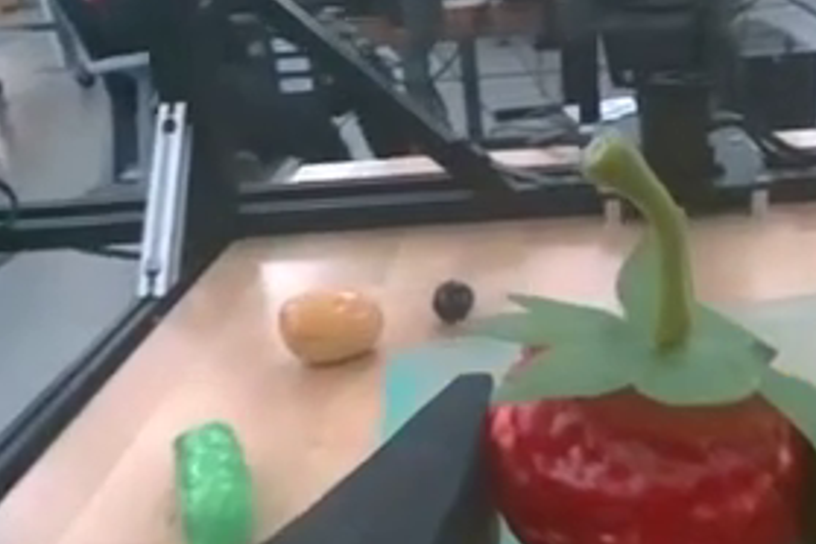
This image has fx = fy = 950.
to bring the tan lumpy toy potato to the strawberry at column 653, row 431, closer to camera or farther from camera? closer
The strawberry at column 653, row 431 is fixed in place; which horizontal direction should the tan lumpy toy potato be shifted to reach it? right
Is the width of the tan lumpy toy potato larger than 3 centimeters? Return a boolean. true
